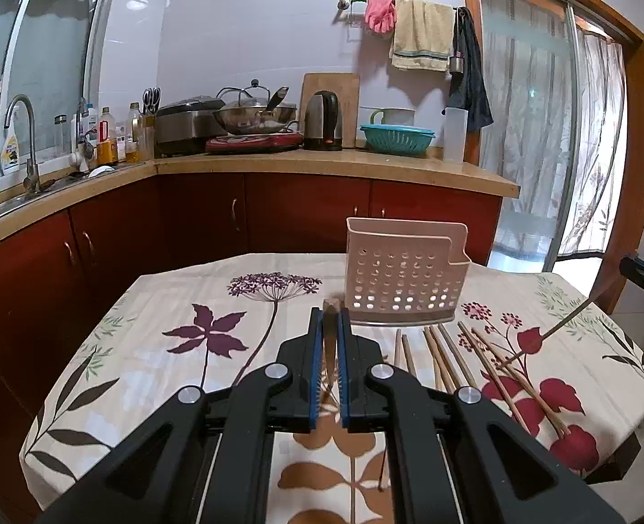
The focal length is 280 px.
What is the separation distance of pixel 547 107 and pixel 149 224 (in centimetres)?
200.0

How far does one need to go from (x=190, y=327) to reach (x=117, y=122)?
1.192 m

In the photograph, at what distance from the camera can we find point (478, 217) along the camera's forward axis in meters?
0.672

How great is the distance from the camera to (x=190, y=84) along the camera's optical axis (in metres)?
1.179

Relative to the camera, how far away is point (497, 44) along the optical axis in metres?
0.934

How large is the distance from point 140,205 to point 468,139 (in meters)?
1.322

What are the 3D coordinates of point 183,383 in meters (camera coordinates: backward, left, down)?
(-0.288, 0.169, 0.149)

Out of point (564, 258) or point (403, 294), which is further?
point (564, 258)

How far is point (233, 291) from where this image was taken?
0.475 m

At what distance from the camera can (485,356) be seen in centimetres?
33.4

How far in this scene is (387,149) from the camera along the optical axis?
3.101 feet

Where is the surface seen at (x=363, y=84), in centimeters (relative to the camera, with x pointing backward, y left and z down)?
(-104.9, -18.2, -78.4)

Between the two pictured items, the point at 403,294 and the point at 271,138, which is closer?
the point at 403,294

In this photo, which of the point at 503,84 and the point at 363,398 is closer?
the point at 363,398

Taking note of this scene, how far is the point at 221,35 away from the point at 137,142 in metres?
0.745

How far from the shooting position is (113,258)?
674 millimetres

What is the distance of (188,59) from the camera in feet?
3.652

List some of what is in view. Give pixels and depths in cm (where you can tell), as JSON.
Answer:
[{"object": "wok", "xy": [253, 114], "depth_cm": 83.7}, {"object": "table", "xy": [149, 318], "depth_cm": 38.8}, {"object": "pink perforated utensil holder", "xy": [405, 284], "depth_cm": 37.4}, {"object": "cloth", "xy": [557, 329]}]
